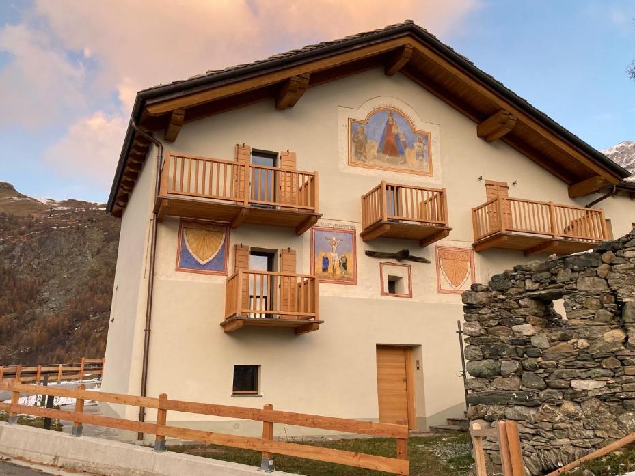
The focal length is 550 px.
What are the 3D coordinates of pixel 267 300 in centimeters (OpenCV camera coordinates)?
(-121, 151, 1321)

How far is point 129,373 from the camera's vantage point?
11811mm

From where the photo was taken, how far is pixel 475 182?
54.5ft

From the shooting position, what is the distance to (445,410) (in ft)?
46.6

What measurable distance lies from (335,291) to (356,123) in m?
5.07

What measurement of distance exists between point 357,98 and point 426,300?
6211mm

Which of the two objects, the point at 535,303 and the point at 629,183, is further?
the point at 629,183

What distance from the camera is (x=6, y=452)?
9246 mm

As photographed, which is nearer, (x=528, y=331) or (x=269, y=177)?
(x=528, y=331)

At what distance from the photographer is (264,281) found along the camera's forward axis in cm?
1349

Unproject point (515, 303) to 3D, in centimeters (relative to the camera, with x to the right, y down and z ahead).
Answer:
(298, 99, 823)

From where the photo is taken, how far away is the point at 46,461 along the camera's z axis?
8571 mm

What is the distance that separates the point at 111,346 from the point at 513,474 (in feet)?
44.3

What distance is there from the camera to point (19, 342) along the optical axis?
48268 mm

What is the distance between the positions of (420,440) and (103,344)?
41.1 metres

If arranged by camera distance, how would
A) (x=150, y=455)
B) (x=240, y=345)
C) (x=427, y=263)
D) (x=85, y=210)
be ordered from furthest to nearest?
(x=85, y=210) → (x=427, y=263) → (x=240, y=345) → (x=150, y=455)

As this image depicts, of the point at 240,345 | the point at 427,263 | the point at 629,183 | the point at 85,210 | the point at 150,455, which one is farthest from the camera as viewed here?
the point at 85,210

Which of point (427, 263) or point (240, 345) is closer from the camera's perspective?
point (240, 345)

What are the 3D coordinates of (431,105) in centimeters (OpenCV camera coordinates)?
(355, -413, 1704)

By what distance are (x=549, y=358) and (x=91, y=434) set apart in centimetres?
887

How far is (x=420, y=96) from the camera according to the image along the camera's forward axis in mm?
16974

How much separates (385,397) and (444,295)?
3222mm

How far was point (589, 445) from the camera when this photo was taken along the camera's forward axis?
694 centimetres
